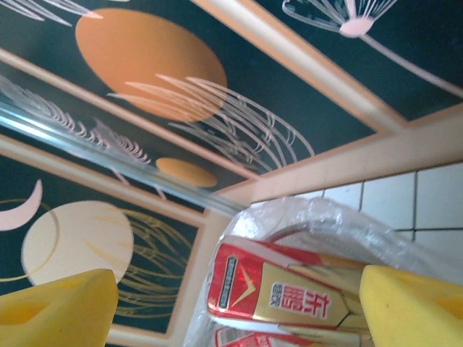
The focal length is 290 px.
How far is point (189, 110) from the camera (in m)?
0.497
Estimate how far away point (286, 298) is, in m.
0.186
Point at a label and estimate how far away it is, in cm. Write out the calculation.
Pixel: (290, 298)
Endpoints: (271, 293), (327, 307)
Span in the image = sqrt((327 - 271)^2 + (307 - 293)^2) = 58 px
True span ≈ 3.6 cm
Depth = focal length * true span / span in the image = 290 * 3.6 / 58 = 18.0 cm
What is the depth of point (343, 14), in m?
0.269
